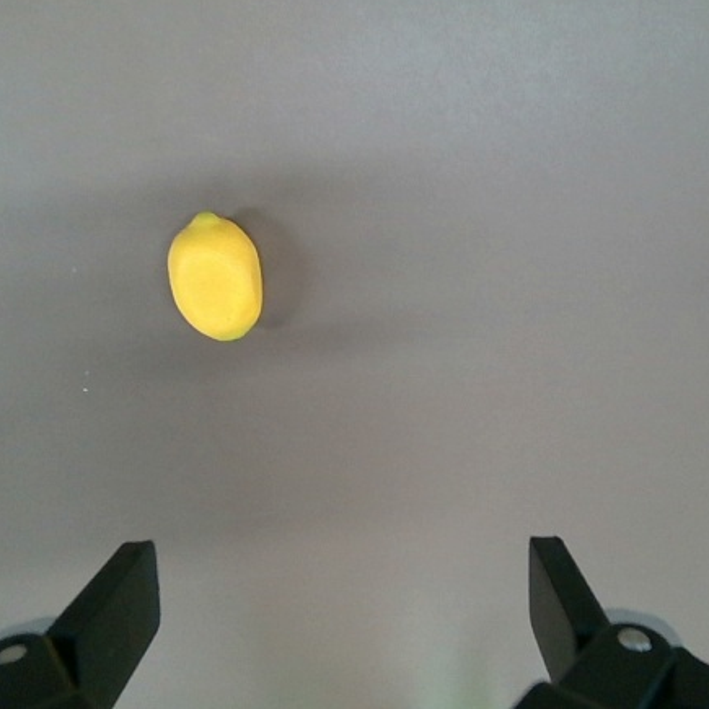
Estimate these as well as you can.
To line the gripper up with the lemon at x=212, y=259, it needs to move 4 inches to the left.
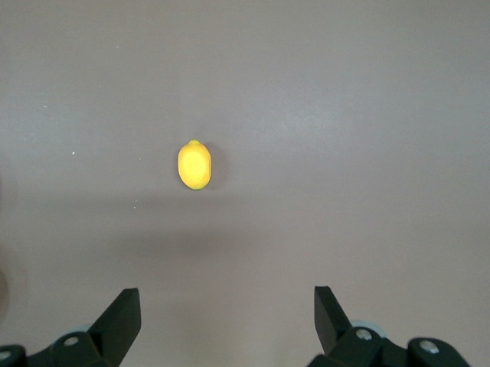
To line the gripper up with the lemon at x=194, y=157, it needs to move 3 inches to the left.
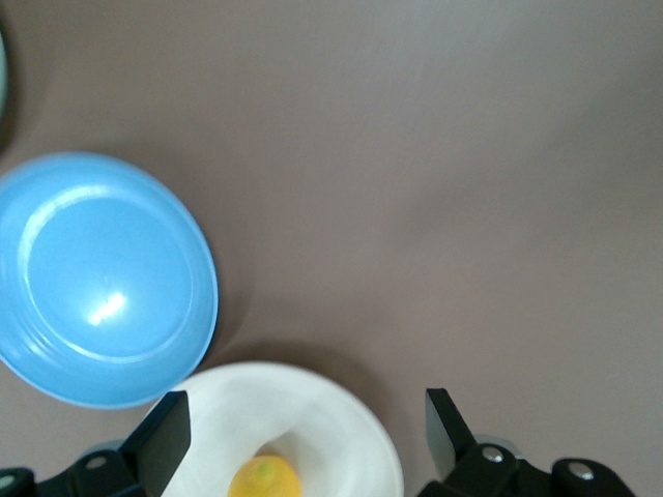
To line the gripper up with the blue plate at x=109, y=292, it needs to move 6 inches to the left.
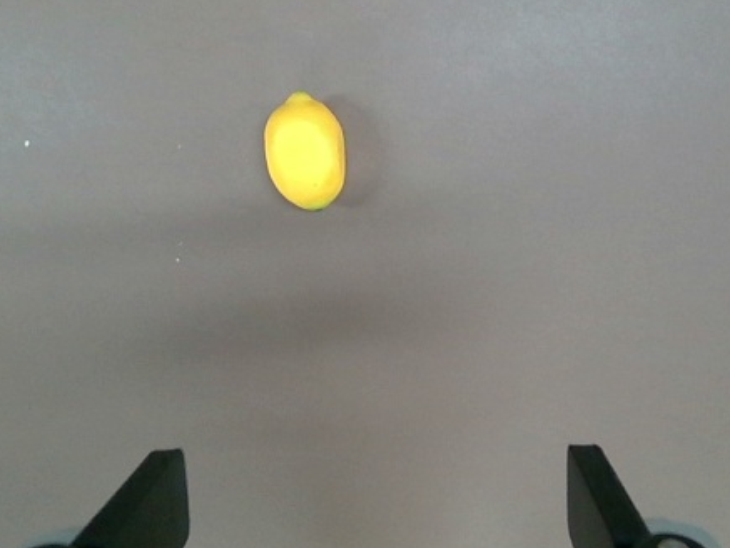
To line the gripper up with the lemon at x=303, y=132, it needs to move 3 inches to the left.
